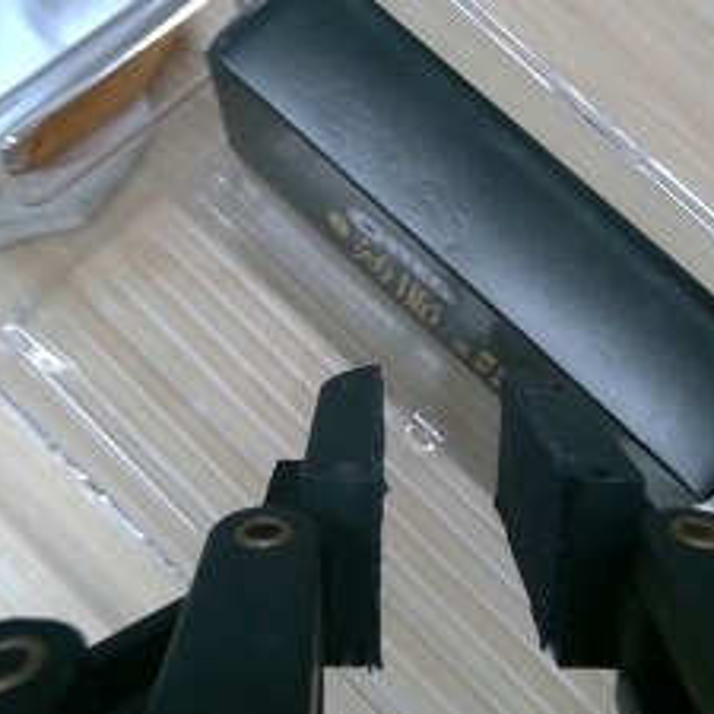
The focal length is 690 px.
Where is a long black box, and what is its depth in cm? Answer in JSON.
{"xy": [515, 264], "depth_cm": 19.0}
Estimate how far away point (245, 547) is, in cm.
6.8
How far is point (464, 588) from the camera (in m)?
0.22
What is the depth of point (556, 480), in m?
0.08
